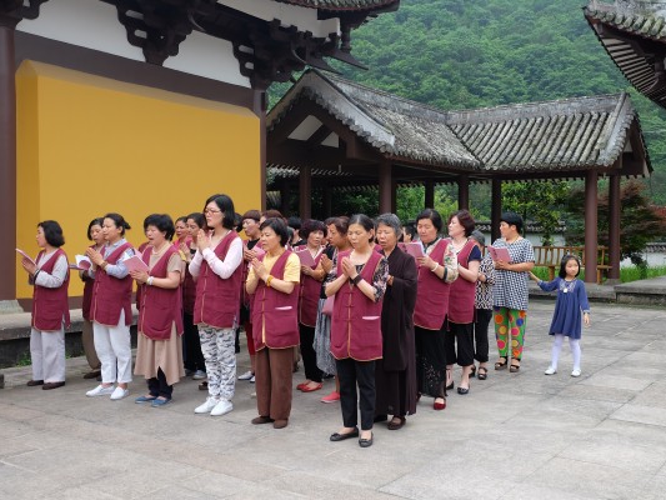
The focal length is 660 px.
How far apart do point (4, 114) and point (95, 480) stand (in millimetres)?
5451

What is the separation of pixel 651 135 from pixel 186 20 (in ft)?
119

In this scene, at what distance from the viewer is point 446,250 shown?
5.66 metres

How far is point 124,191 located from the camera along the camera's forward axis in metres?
9.14

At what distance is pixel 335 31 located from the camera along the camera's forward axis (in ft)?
36.9

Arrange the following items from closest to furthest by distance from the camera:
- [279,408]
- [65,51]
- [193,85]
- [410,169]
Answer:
1. [279,408]
2. [65,51]
3. [193,85]
4. [410,169]

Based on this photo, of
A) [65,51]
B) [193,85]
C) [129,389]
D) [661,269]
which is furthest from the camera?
[661,269]

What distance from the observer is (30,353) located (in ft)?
23.7

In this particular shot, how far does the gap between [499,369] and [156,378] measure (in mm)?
3693

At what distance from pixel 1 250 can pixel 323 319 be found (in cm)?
415

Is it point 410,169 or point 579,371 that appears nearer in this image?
point 579,371

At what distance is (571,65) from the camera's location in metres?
39.7

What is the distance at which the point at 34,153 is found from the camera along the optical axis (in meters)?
8.06

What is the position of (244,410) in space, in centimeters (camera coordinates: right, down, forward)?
(-76, 137, 566)

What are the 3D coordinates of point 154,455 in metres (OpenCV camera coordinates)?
(-1.20, 1.38, 4.44)

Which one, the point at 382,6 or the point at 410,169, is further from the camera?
the point at 410,169

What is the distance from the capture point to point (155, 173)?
9621 mm

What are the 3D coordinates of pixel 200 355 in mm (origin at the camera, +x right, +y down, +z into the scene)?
(-1418, 1131, 7091)

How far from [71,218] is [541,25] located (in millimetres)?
43436

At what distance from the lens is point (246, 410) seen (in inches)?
223

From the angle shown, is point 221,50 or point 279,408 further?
point 221,50

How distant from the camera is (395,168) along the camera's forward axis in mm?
16570

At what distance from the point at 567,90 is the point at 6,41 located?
1383 inches
